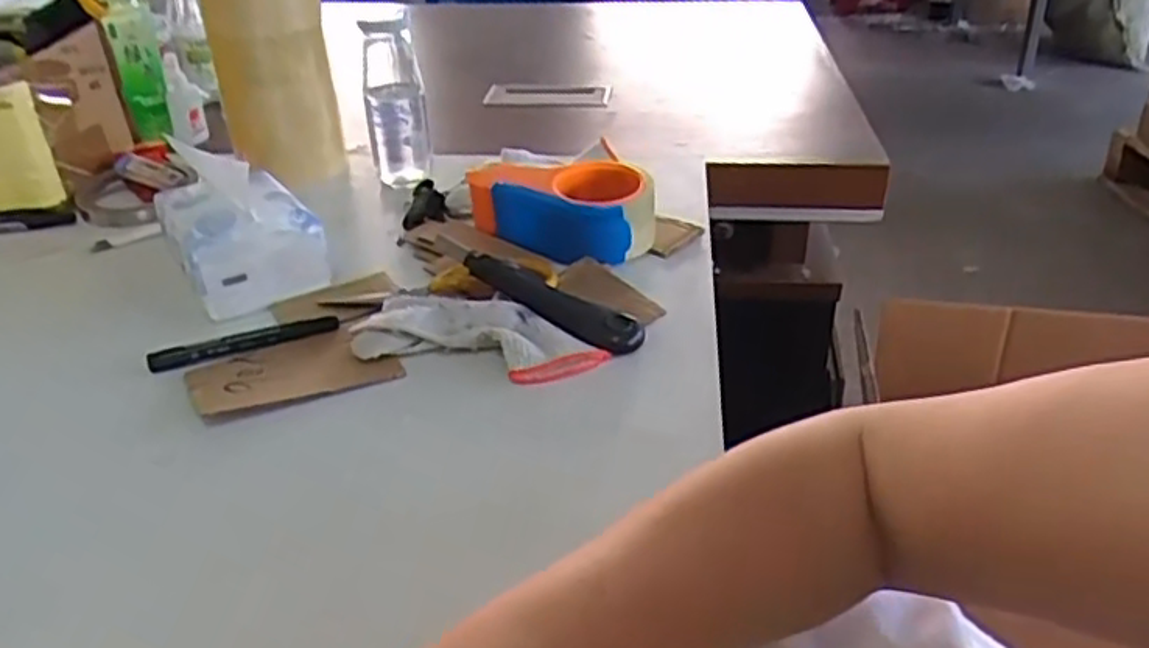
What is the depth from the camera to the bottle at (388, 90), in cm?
87.9
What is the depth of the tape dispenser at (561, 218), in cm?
76.1
